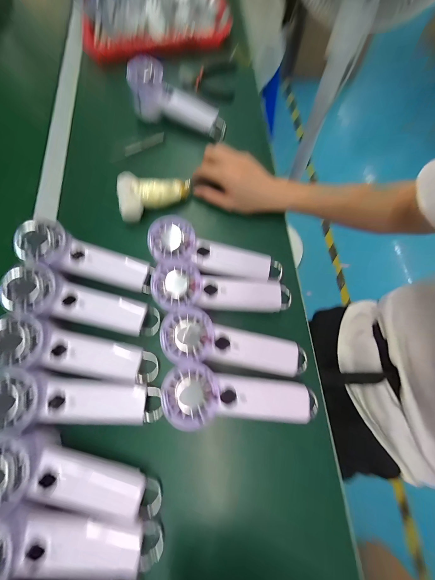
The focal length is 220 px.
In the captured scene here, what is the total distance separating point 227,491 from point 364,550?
70.6cm

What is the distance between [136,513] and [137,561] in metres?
0.043

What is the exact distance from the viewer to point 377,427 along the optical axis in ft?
1.194

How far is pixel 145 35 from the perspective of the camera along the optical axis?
1.515ft

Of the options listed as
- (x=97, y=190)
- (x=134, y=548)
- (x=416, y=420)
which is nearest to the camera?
(x=134, y=548)

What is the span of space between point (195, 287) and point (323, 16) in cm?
61.3

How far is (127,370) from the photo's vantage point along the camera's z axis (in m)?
0.284

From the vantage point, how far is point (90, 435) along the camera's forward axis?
295mm

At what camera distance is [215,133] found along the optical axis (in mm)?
410

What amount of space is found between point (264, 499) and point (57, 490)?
0.265m

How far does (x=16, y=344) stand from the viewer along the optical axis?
0.256 metres

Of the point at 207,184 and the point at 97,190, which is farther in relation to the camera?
the point at 97,190

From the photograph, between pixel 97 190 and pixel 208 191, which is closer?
pixel 208 191

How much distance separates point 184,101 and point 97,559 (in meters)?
0.658

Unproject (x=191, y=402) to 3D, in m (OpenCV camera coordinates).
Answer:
(-0.028, 0.122, 0.234)

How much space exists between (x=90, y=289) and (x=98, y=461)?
210mm

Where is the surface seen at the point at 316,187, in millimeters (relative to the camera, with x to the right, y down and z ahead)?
(160, -166, 350)

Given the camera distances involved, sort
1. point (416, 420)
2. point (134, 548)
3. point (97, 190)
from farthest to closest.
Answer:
point (97, 190) > point (416, 420) > point (134, 548)

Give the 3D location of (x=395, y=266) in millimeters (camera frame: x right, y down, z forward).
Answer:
(847, -114, 1034)

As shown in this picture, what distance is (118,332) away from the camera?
29.6 centimetres

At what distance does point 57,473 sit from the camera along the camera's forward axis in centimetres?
23.6

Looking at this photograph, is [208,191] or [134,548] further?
[208,191]

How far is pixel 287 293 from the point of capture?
1.046ft
